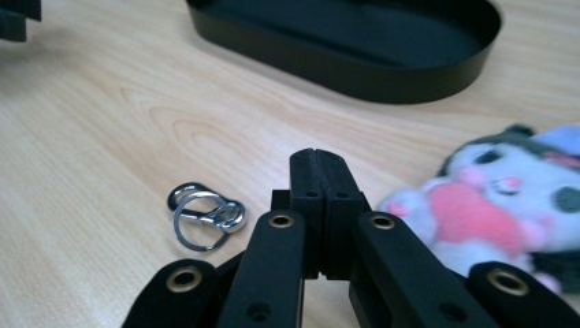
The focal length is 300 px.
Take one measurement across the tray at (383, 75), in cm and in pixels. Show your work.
Physical span ≈ 19.3 cm
Edge pixels: (237, 51), (489, 51)
Apparent span = 489 − 237 = 252 px
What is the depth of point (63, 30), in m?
0.334
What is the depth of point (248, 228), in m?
0.157
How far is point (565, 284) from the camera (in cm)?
10.0
